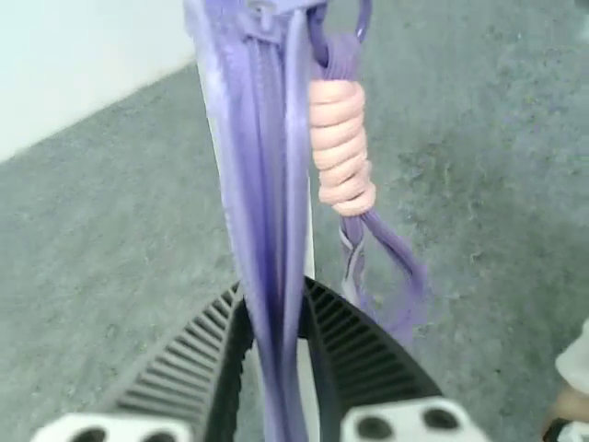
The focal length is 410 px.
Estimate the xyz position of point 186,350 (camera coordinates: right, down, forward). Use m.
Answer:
(-0.024, 0.029, 0.095)

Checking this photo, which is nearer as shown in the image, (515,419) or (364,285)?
(515,419)

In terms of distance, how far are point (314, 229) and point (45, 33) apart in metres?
0.336

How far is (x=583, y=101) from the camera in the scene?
41.5 cm

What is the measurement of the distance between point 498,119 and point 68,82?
453 millimetres

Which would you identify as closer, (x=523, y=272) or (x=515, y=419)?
(x=515, y=419)

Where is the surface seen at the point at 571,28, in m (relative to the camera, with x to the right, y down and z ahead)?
(0.340, -0.235, 0.504)

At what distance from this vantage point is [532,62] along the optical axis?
0.469 m

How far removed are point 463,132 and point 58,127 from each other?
0.436m

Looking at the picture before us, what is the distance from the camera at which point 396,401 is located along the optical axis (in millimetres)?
79

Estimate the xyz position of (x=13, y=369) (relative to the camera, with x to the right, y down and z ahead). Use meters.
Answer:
(-0.198, 0.105, 0.294)

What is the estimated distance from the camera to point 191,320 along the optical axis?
105 mm

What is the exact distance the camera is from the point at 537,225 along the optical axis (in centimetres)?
33.1

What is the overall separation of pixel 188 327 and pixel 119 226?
0.300m

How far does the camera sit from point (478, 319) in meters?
0.286

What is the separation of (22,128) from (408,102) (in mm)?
413

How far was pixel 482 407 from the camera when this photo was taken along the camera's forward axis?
0.251m

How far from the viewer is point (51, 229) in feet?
1.235

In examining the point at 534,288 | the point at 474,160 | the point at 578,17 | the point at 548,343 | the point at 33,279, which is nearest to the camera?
the point at 548,343

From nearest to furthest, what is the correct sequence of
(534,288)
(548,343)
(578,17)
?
(548,343)
(534,288)
(578,17)

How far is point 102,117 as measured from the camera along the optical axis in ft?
1.578

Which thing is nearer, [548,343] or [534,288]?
[548,343]

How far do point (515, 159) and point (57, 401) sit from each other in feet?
1.350
